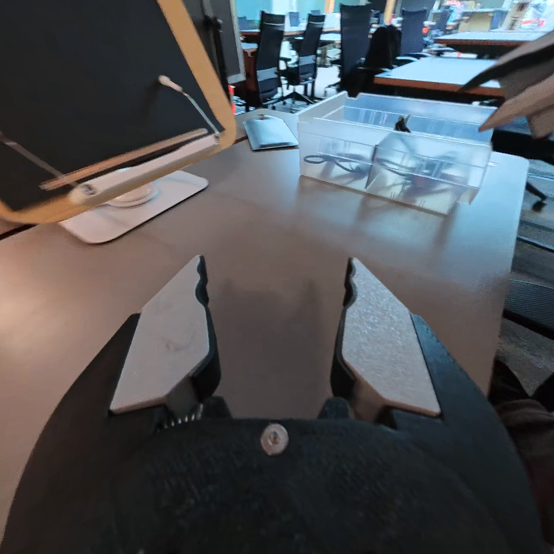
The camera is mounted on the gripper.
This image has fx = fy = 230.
[request] What's the depth to pixel (256,485)?
[reply] 1.7 in
[request] Is pixel (138,261) less than 20 in out from the lens?
[reply] yes
[request] How far away from the viewer does pixel (526,46) sit?
[reply] 10.4 in
[request] As seen in the photo, which lies farther from the camera: pixel (431,159) or pixel (442,366)?
[reply] pixel (431,159)
[request] Report the depth value at pixel (542,437).
[reply] 9.8 in
[request] Estimate the distance from the camera to pixel (396,22).
[reply] 158.8 in
